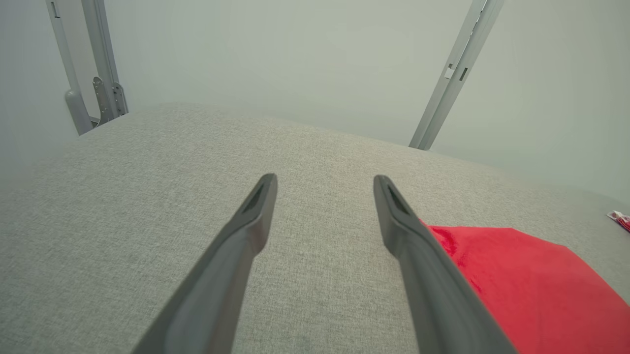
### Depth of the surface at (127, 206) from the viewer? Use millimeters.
222 mm.

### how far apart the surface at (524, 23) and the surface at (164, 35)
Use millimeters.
963 mm.

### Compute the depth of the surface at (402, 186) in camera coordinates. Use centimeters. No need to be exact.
32 cm.

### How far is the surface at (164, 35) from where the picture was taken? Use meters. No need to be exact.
0.67 m.

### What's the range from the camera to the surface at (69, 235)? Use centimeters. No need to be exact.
19 cm.

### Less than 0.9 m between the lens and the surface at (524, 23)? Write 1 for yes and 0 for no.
1

